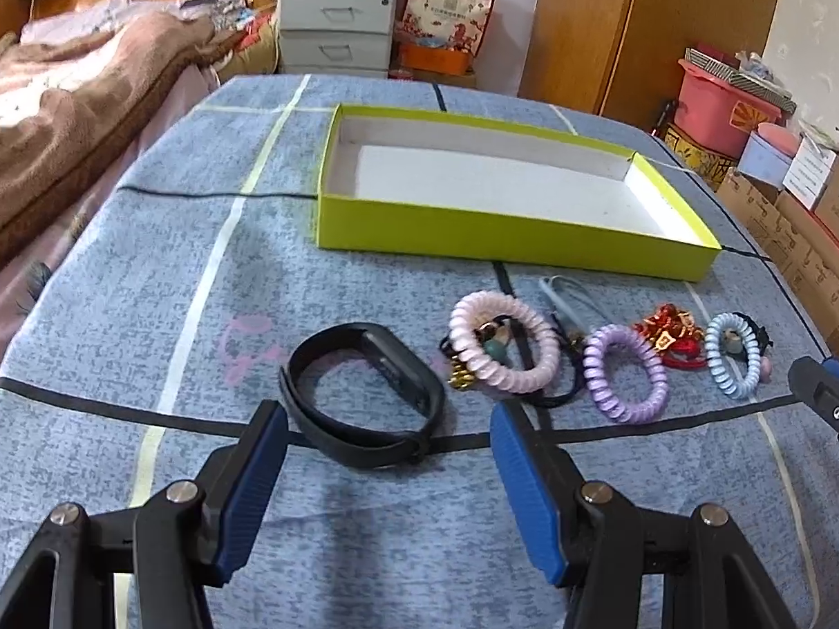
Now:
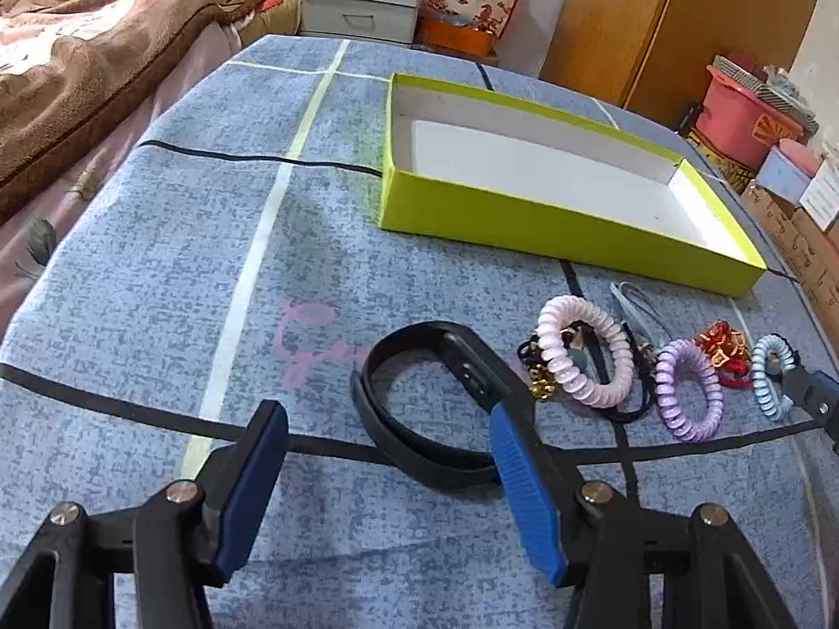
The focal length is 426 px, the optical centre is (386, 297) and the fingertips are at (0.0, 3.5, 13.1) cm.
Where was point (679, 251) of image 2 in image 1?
[625, 242]
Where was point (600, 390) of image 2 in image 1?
[515, 375]
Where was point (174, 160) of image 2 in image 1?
[144, 202]
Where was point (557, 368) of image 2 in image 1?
[467, 357]
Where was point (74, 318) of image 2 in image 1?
[60, 338]
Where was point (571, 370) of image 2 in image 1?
[481, 358]
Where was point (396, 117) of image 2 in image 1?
[340, 146]
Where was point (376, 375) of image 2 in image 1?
[305, 372]
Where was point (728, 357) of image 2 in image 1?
[675, 339]
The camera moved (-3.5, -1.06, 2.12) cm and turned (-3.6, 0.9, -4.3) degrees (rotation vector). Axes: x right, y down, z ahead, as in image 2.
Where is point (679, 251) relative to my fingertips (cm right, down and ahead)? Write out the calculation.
Same point in image 1: (625, 242)
Lens distortion: too large to triangulate
Depth by eye ~ 20.4 cm
Right of the camera ~ 17.0 cm
Down from the camera ~ -2.7 cm
Offset = (right, down, depth) - fingertips = (17.0, -2.7, 20.4) - (0.0, 3.5, 13.1) = (17.0, -6.2, 7.3) cm
Between the fingers? no
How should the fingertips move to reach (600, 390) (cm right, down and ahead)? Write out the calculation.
Same point in image 1: (515, 375)
Lens distortion: too large to triangulate
Depth by eye ~ 14.7 cm
Right of the camera ~ 8.2 cm
Down from the camera ~ 3.6 cm
Offset = (right, down, depth) - fingertips = (8.2, 3.6, 14.7) - (0.0, 3.5, 13.1) = (8.2, 0.1, 1.6) cm
Between the fingers? no
